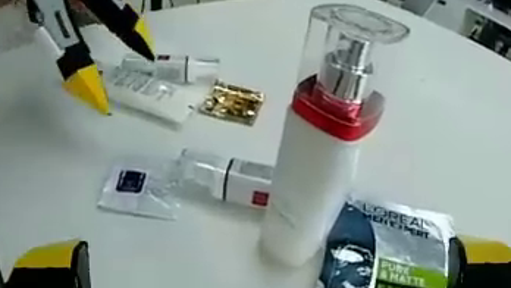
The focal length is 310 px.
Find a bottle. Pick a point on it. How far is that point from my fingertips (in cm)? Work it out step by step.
Where the fingertips would meet: pixel (294, 232), depth: about 12.8 cm
Bottle: pixel (336, 106), depth: about 12.9 cm
Forward = object depth - fingertip depth = 12.9 - 12.8 = 0.1 cm
Right of the fingertips: about 1.8 cm
Down from the fingertips: about -5.5 cm
Straight-line distance = sqrt(forward^2 + right^2 + down^2) = sqrt(0.1^2 + 1.8^2 + (-5.5)^2) = 5.8 cm
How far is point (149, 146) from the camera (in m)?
0.271
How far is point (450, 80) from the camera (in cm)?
51.5
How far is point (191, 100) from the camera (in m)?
0.339
